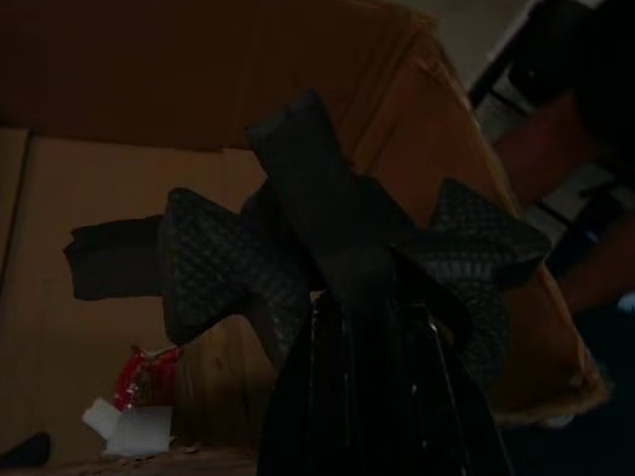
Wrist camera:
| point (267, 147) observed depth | 0.113 m |
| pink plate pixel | Not in this picture |
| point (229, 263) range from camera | 0.116 m |
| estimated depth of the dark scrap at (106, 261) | 0.139 m |
